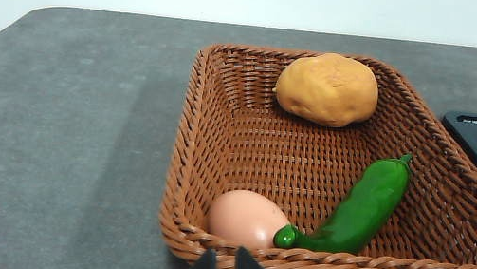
(1) For this image, determine the depth of the pale egg at pixel (246, 217). Use inches. Answer in JSON.
Solution: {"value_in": 9.6}
(2) Tell me how far into the scene the wicker basket at pixel (190, 138) sits, measured from the camera. Use inches. Answer in JSON.
Solution: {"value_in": 11.1}
(3) Roughly how long would you say the orange rounded fruit at pixel (326, 88) is (inches)? Answer in JSON.
Solution: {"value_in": 3.6}
(4) Distance of the wicker basket at pixel (190, 138) relative to the pale egg at pixel (246, 217) (inches)? Answer in JSON.
Solution: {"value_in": 2.7}
